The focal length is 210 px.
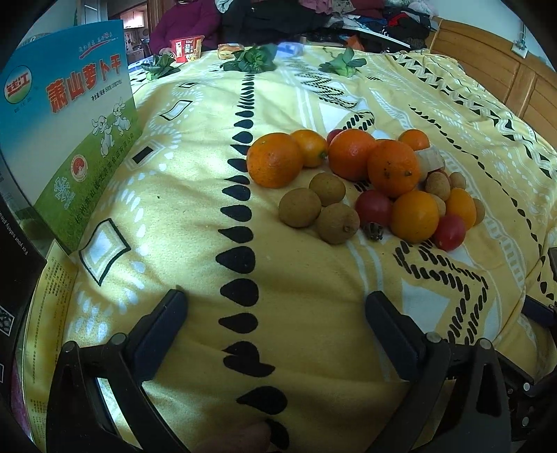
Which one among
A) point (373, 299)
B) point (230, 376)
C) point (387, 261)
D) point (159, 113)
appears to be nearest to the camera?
point (230, 376)

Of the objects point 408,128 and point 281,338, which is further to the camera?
point 408,128

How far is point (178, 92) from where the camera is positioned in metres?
0.24

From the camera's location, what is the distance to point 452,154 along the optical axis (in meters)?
0.19

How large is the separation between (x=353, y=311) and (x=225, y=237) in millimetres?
72

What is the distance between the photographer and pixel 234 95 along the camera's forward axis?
226mm

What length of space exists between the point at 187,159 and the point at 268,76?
32.1 centimetres

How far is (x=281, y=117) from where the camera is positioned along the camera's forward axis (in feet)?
0.66

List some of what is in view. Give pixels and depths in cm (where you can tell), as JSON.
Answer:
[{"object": "red cup", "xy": [186, 49]}, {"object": "yellow patterned cloth", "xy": [195, 216], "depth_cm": 11.4}]

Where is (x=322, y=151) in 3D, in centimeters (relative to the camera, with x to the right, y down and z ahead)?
(3.3, -6.1, 15.3)

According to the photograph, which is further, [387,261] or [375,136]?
[375,136]

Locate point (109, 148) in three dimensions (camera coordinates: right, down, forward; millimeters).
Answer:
(-150, -74, 136)

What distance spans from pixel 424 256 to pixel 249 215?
11.3 cm

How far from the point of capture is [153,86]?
0.30 m

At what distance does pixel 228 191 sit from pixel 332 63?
0.52 meters

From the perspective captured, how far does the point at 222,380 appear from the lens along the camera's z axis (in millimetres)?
60

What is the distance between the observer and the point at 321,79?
0.33 m

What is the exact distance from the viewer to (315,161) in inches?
6.10
